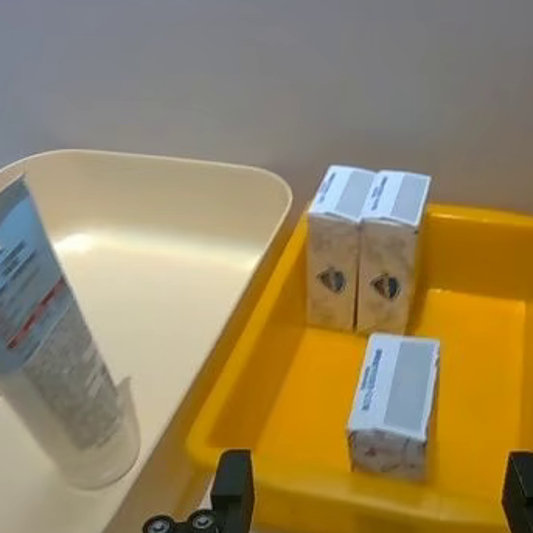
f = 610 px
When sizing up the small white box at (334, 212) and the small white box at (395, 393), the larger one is the small white box at (334, 212).
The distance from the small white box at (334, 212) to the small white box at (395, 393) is 6 inches.
